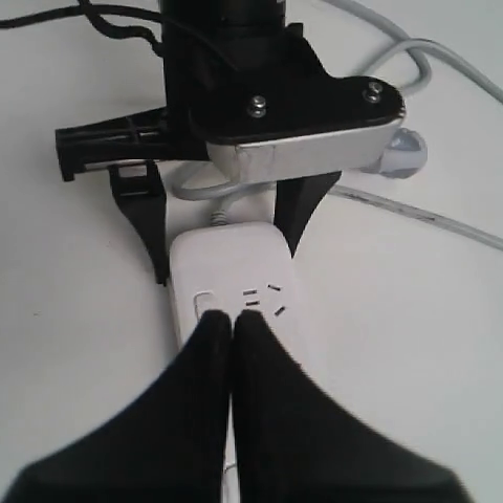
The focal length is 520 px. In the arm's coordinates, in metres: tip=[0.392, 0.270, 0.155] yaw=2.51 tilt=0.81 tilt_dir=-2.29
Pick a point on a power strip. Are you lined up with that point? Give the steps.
Power strip: pixel (242, 262)
Spot straight below the gripper: (188, 435)
Error right in the image: about 0.027 m
Error up in the image: about 0.092 m
Image right, in the arm's axes = (cos(yaw), sin(yaw)) = (cos(2.51), sin(2.51)) = (-0.807, 0.590)
Image up, in the arm's axes = (-sin(yaw), cos(yaw)) = (-0.590, -0.807)
Move = error right * image right + error up * image up = 0.027 * (-0.807, 0.590) + 0.092 * (-0.590, -0.807) = (-0.076, -0.058) m
New position = tip + move = (0.392, 0.270) + (-0.076, -0.058) = (0.316, 0.212) m
Distance to move = sqrt((-0.076)^2 + (-0.058)^2) = 0.096 m
Lined up (within 0.02 m)? 0.096 >= 0.02, so no
